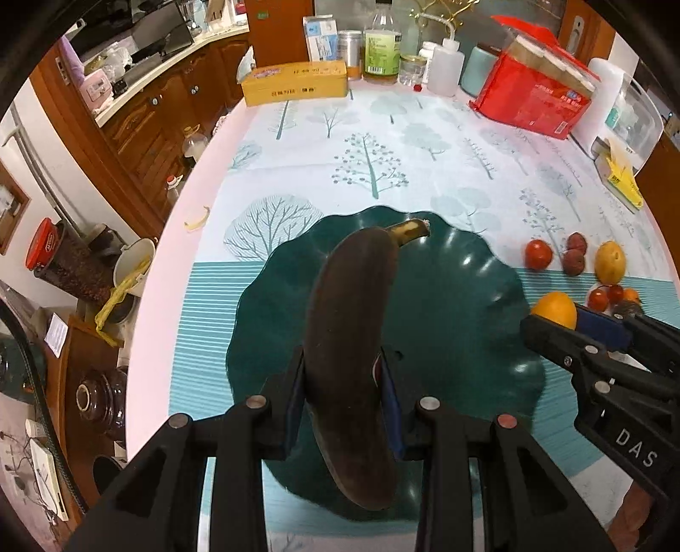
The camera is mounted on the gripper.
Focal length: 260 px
the spot at column 394, row 300 camera distance (cm) = 20.0
range to the spot at column 213, row 124 (cm) = 142.3
estimated depth of the spot at column 495, row 224 (cm) = 24.2
nearer of the spot at column 195, row 111 and the spot at column 380, row 260 = spot at column 380, row 260
direct distance the spot at column 213, row 124–the spot at column 216, row 214 (cm) = 175.9
range to the spot at column 358, row 387 (cm) = 9.1
